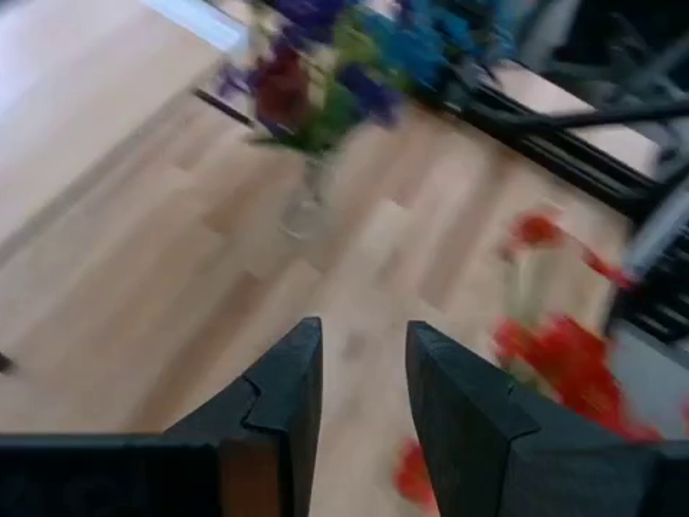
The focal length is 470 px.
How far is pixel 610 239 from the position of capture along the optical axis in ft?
2.21

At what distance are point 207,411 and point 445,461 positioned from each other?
1.71 inches

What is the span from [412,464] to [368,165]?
14.73 inches

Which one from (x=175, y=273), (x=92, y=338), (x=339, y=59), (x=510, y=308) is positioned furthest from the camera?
(x=510, y=308)

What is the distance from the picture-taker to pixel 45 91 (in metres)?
0.40

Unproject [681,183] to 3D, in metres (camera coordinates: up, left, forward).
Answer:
(0.098, -0.437, 0.617)

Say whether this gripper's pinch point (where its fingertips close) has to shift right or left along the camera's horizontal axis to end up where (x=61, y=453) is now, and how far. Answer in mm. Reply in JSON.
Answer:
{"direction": "left", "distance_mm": 27}

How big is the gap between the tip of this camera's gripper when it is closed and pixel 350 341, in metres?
0.42

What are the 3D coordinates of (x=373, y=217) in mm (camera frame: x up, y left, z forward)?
(52, -37, 599)

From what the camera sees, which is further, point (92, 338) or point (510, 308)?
point (510, 308)

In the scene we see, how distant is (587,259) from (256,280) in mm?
450

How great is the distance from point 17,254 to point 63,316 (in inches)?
3.50

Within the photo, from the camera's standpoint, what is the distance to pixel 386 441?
480 mm

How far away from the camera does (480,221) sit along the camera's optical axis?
2.083ft

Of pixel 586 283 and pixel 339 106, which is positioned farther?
pixel 586 283

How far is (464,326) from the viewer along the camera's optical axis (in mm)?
559

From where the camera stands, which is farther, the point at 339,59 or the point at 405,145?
the point at 405,145

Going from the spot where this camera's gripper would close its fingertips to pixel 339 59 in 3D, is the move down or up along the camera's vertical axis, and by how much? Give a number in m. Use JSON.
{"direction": "up", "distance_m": 0.166}

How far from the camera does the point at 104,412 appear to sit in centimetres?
43.2

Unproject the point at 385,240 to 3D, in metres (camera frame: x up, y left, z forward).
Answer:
(0.022, -0.051, 0.588)

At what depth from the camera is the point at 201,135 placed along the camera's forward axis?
597mm

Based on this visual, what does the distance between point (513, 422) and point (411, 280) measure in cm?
51.1

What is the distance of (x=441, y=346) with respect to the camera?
0.09 metres

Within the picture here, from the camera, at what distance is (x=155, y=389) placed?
1.482ft

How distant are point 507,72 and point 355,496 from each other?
2.208ft

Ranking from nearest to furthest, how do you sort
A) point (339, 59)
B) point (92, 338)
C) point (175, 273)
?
point (339, 59)
point (92, 338)
point (175, 273)

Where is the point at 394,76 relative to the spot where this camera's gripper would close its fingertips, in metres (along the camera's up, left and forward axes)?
(0.157, -0.031, 0.243)
